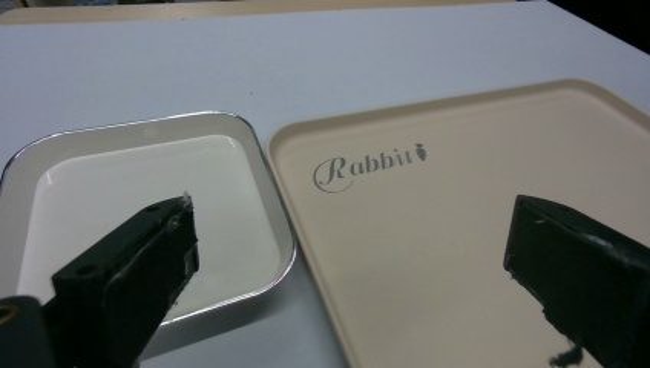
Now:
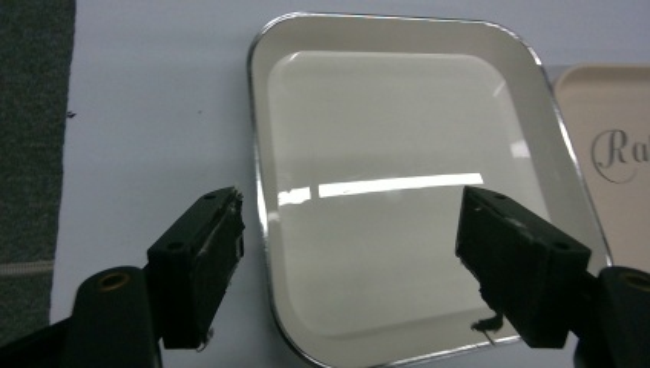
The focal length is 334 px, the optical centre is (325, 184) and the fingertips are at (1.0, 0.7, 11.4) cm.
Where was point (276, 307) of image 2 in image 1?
out of view
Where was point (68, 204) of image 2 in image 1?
out of view
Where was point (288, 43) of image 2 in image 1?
[55, 155]
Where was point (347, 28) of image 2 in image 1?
[104, 136]
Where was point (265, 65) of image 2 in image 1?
[32, 175]
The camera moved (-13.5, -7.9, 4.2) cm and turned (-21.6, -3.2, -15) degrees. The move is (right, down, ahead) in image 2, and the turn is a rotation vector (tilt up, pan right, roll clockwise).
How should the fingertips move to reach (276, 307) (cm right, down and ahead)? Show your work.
Same point in image 1: out of view, so can't triangulate
Depth ≈ 12.7 cm
Right of the camera = (x − centre x) × depth ÷ focal length = (276 − 325) × 12.7 ÷ 334 = -1.9 cm
Down from the camera = (y − centre y) × depth ÷ focal length = (307 − 184) × 12.7 ÷ 334 = 4.7 cm
From the fingertips = (right, down, depth) − fingertips = (-1.9, 4.7, 12.7) − (1.0, 0.7, 11.4) = (-2.9, 4.0, 1.3) cm
Would the fingertips close on that exact spot? no
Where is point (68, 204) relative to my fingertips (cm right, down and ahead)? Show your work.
Same point in image 1: out of view, so can't triangulate
Depth ≈ 12.8 cm
Right of the camera ≈ -10.0 cm
Down from the camera ≈ 0.8 cm
From the fingertips = (right, down, depth) − fingertips = (-10.0, 0.8, 12.8) − (1.0, 0.7, 11.4) = (-11.0, 0.1, 1.4) cm
Would the fingertips close on that exact spot? no
